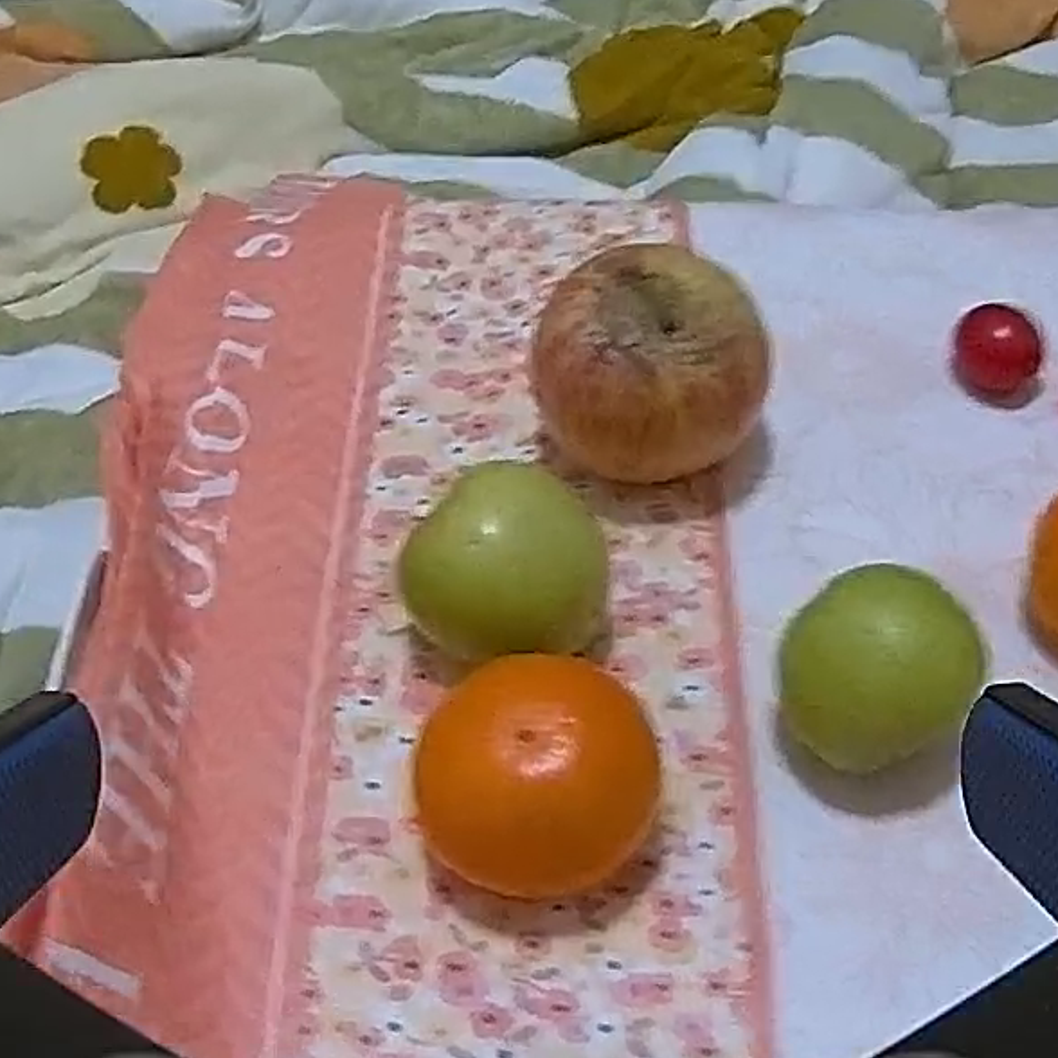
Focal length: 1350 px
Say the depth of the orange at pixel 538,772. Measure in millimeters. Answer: 288 mm
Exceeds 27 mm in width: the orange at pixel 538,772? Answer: yes
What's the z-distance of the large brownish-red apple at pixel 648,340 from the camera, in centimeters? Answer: 37.7 cm
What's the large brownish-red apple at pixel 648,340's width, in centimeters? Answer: 6.8 cm
